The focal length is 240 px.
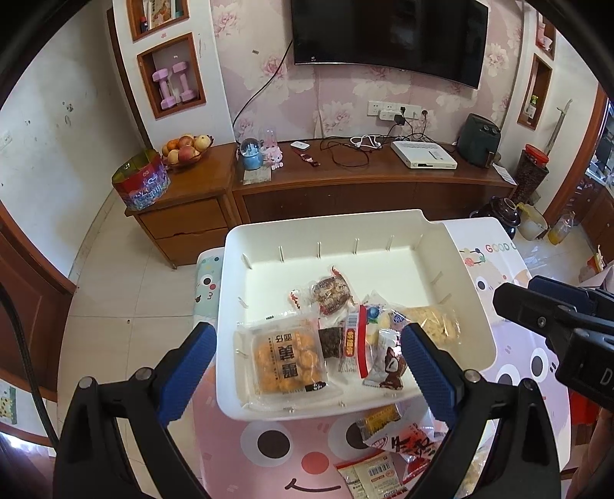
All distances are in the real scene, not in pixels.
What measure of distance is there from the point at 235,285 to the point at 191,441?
90.9cm

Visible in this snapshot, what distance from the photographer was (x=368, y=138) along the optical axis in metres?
1.192

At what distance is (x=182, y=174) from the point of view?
2.944 feet

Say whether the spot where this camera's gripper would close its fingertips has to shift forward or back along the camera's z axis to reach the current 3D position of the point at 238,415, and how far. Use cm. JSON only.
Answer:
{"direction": "forward", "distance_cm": 5.5}

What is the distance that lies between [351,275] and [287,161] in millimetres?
897

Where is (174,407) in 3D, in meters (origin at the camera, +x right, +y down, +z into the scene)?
(-0.048, 0.053, 0.063)

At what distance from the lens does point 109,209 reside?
160.8 centimetres

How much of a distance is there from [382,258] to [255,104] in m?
1.086

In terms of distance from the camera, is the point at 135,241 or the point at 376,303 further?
the point at 135,241

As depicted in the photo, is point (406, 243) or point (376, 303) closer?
point (376, 303)

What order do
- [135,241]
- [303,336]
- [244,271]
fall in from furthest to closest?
[135,241] → [244,271] → [303,336]

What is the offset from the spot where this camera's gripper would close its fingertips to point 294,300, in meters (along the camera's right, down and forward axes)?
(-0.015, 0.022, 0.202)

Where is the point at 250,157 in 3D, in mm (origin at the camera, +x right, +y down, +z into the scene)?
(-259, -478, 1008)

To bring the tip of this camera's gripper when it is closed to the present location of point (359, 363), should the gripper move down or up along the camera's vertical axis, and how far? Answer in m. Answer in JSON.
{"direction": "down", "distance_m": 0.079}

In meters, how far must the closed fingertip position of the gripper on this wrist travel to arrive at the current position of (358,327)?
0.141

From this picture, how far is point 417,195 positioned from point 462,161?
0.454m

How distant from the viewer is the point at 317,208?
3.753 feet

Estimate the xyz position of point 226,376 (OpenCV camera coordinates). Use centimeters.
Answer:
(-8.3, 12.2, 21.8)

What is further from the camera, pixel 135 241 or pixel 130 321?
pixel 135 241

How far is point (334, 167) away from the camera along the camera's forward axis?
103.9 cm

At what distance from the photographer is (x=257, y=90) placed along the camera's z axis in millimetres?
939

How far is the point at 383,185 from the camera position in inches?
41.15

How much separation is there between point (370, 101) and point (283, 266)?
3.799 feet

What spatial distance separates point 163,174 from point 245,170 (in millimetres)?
403

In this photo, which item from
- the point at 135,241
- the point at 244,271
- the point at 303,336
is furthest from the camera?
the point at 135,241

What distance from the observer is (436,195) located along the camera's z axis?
112.7cm

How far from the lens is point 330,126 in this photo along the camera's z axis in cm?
116.1
